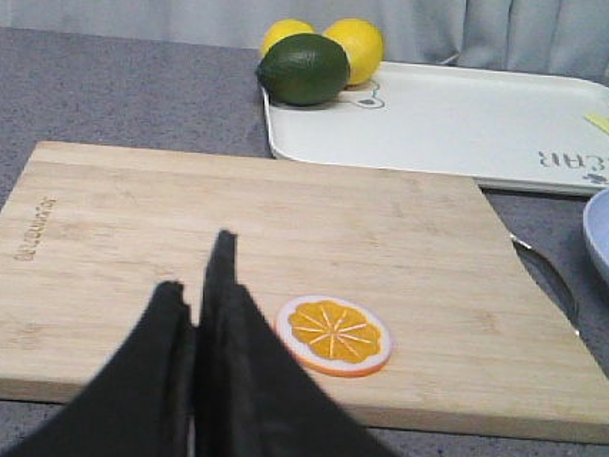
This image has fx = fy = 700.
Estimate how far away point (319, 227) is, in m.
0.451
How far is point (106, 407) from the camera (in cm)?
7.8
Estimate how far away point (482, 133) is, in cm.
65.1
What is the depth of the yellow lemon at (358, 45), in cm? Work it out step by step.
True size ≈ 6.5 cm
Opposite edges: (345, 19), (373, 74)
Apparent size = sqrt((373 - 345)^2 + (74 - 19)^2) = 62 px
Distance from the camera = focal length * true size / apparent size = 700 * 6.5 / 62 = 73.4 cm
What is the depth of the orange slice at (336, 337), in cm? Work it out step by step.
True size ≈ 5.8 cm
Opposite edges: (281, 310), (385, 362)
Apparent size = sqrt((385 - 281)^2 + (362 - 310)^2) = 116 px
Distance from the camera = focal length * true size / apparent size = 700 * 5.8 / 116 = 35.0 cm
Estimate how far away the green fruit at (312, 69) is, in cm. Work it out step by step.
True size ≈ 8.5 cm
Opposite edges: (258, 69), (349, 69)
Apparent size = 349 - 258 = 91 px
Distance from the camera = focal length * true size / apparent size = 700 * 8.5 / 91 = 65.4 cm
